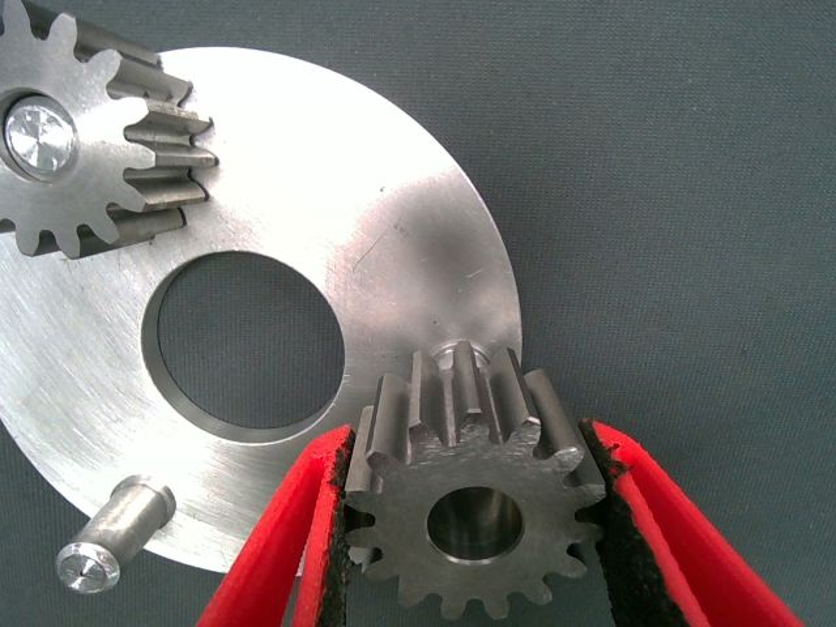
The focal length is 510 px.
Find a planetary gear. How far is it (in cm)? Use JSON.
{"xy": [474, 476], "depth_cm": 7.7}
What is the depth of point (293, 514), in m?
0.074
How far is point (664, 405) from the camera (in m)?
0.137
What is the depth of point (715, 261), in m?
0.126
